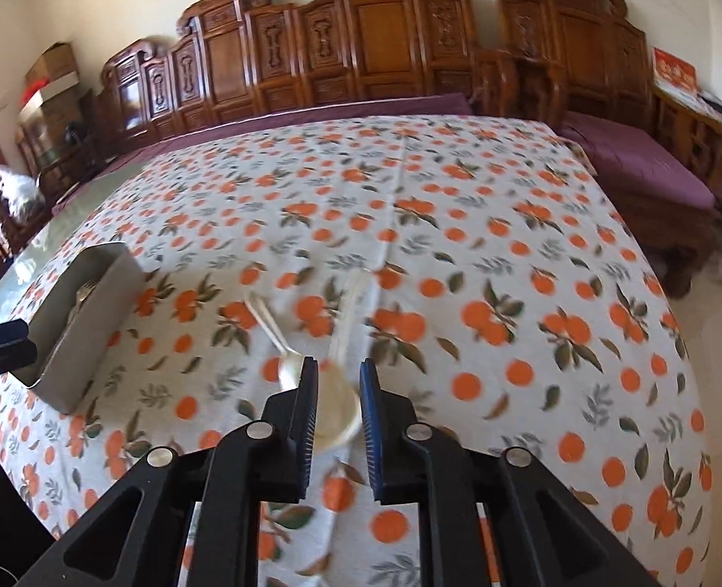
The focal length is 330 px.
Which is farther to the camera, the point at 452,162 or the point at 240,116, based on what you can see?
the point at 240,116

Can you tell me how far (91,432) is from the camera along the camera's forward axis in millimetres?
199

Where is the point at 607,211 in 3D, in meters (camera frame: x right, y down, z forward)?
(0.317, -0.102, 0.317)

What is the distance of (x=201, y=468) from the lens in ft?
0.215

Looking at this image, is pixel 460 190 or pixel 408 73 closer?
pixel 460 190

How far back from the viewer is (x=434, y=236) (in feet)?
1.043

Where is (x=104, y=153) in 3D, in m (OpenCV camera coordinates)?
(-1.614, -0.893, 1.435)

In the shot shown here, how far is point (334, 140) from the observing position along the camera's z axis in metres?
0.539

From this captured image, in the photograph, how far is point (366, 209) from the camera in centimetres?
36.5

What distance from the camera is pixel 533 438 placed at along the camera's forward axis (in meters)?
0.173

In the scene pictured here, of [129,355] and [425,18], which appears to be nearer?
[129,355]

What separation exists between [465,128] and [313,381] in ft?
1.863

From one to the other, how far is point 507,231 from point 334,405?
24.3 cm

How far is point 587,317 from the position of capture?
0.741 ft

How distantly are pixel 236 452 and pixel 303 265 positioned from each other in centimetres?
25.3

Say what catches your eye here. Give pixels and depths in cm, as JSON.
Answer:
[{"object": "metal spoon", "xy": [282, 350], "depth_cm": 24.5}, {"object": "white spoon", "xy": [338, 410], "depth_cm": 20.4}, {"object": "tray", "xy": [92, 335], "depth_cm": 24.7}]

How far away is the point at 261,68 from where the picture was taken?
1.101 meters

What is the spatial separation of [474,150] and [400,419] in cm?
47.5
